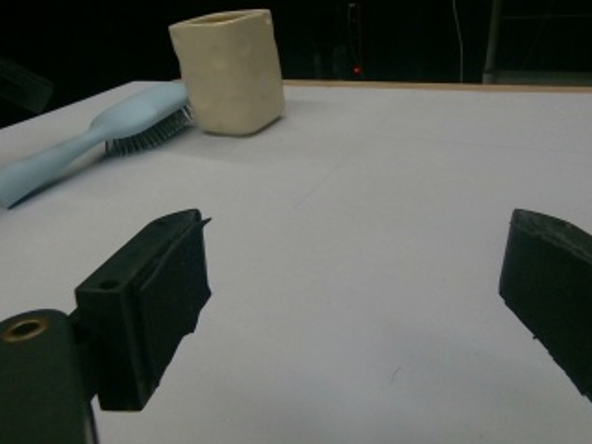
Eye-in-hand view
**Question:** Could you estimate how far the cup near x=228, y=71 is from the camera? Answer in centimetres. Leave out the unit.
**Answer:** 37.5

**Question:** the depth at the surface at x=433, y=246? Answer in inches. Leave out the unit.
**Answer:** 8.8

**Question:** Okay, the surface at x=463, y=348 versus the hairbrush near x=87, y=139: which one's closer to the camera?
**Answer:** surface at x=463, y=348

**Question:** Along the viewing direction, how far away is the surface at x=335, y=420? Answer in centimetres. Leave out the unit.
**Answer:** 14.8

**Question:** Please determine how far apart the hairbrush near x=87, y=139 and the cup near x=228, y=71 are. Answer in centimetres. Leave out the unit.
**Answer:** 14.7

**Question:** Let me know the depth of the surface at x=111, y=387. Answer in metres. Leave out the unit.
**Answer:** 0.072

